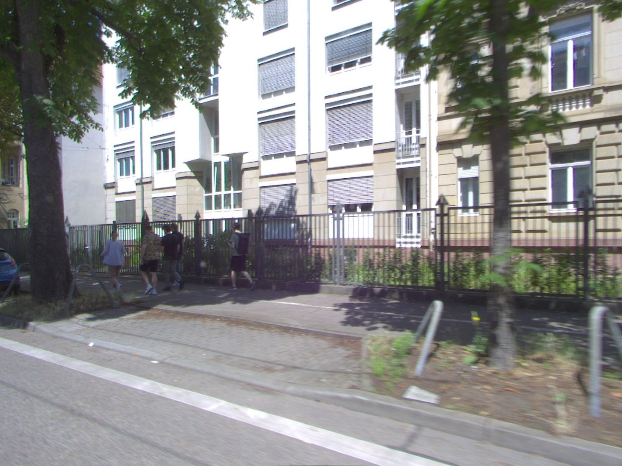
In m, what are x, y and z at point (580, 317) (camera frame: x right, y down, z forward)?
(4.71, 1.41, 6.53)

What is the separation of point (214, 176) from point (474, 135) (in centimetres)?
1814

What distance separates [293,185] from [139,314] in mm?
10580

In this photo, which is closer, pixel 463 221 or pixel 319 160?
pixel 463 221

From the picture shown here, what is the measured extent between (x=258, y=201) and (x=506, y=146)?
1543 centimetres

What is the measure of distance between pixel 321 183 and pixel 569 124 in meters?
12.8

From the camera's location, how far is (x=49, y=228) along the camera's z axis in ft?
27.5

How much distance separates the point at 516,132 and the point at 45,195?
9054 millimetres

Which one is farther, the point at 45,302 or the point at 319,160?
the point at 319,160

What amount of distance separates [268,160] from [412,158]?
717 cm

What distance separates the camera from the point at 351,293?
910 centimetres

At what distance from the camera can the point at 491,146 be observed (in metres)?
3.81

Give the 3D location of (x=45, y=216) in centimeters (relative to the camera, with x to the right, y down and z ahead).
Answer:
(-570, -35, 836)

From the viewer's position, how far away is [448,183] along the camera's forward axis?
1371 cm

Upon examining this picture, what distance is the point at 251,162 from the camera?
18680 mm

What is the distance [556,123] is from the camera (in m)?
3.44

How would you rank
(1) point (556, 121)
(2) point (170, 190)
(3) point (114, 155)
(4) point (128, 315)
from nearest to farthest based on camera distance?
(1) point (556, 121)
(4) point (128, 315)
(2) point (170, 190)
(3) point (114, 155)

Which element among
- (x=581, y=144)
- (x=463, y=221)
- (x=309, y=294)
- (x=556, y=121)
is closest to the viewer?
(x=556, y=121)

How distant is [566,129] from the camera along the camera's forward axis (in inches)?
134

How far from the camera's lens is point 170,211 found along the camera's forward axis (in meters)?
22.2

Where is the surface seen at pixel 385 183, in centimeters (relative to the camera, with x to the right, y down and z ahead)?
(293, -189, 1501)

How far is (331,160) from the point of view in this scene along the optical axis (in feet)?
54.3

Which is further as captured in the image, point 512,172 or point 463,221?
point 463,221
